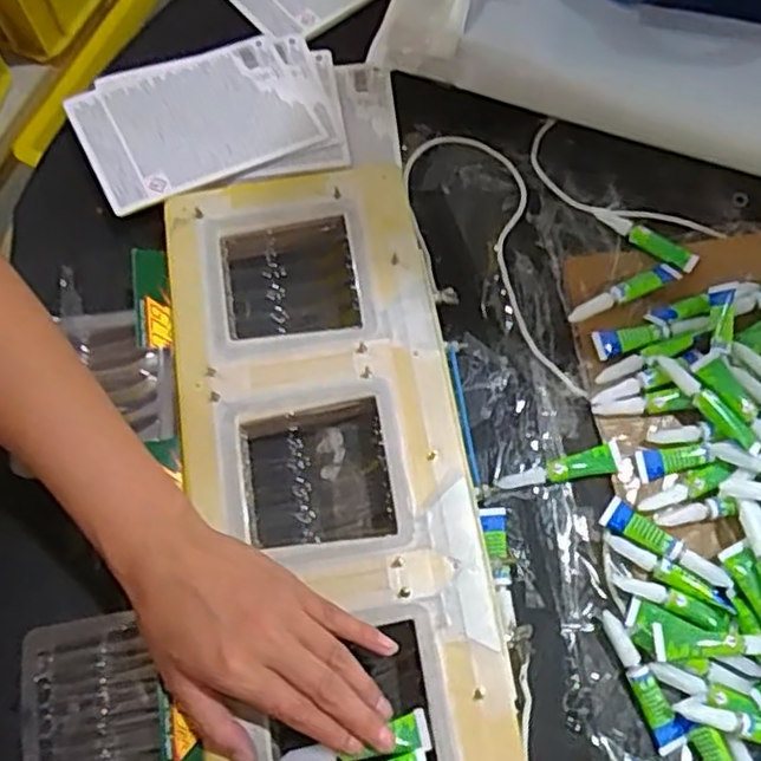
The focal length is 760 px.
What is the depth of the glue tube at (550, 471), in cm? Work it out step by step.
Edge pixels: (494, 484), (617, 462)
Actual size ≈ 8.0 cm
Size in pixels = sqrt((617 - 494)^2 + (484 - 462)^2) = 125 px
Distance = focal length * actual size / size in pixels = 760 * 8.0 / 125 = 48.6 cm
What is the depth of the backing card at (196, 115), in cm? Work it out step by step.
Edge pixels: (84, 152), (315, 68)
Actual size ≈ 18.8 cm
Size in pixels = sqrt((315 - 84)^2 + (152 - 68)^2) = 246 px
Distance = focal length * actual size / size in pixels = 760 * 18.8 / 246 = 58.1 cm
